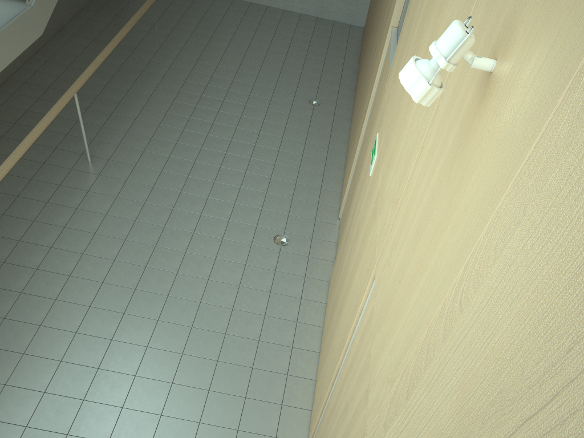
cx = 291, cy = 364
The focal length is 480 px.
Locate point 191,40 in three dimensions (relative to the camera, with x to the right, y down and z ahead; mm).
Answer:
(-1642, -5303, 7948)

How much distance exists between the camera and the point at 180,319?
4.61 meters

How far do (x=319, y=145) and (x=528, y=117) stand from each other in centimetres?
628

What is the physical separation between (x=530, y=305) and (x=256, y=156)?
243 inches

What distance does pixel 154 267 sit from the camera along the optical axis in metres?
4.94

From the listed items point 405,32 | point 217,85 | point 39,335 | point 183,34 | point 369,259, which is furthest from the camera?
point 183,34

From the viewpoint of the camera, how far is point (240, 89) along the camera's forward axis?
23.8 ft

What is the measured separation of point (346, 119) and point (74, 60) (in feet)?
13.3

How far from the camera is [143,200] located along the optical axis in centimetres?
551

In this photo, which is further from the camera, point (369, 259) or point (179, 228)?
point (179, 228)

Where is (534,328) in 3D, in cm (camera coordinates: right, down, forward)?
(38, -5, 76)

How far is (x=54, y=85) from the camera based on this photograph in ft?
21.7

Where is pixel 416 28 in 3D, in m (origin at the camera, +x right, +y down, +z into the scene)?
(0.67, -1.80, 2.60)

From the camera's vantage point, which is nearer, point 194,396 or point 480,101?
point 480,101

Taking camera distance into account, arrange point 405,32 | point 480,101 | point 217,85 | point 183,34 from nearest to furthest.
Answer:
point 480,101 < point 405,32 < point 217,85 < point 183,34

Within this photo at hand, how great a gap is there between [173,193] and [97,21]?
15.0 feet

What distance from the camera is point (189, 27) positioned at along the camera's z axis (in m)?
8.22

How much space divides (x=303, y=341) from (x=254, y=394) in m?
0.77

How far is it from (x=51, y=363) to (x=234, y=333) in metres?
1.60

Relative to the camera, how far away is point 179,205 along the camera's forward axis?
5550 millimetres

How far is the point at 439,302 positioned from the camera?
1260 mm

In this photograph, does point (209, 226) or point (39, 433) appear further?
point (209, 226)

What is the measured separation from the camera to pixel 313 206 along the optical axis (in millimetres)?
5893
